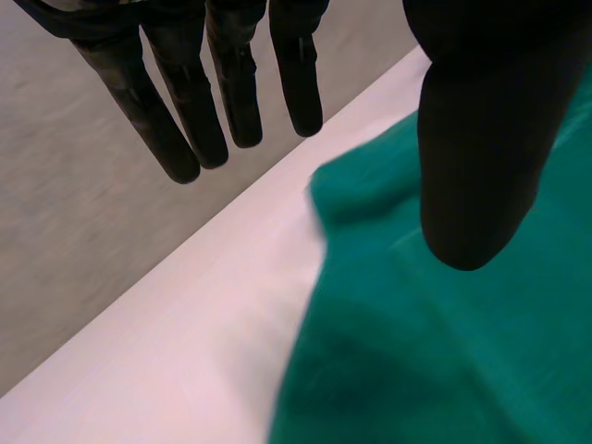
- Of the two, the point at <59, 124> and the point at <163, 198>, which one is farther back?
- The point at <163, 198>.
- Of the two, the point at <83, 370> and the point at <146, 166>, which one is farther back?
- The point at <146, 166>.
- How far back from the lens is the point at <37, 325>?
- 21.3 in.
- If you measured straight from the point at <59, 124> to the point at <19, 152> with a ruler, what would you get?
- 2.5 in.
- If you stretched a string from the point at <7, 295> straight to the point at <146, 166>, how long would it be?
- 10.6 in.
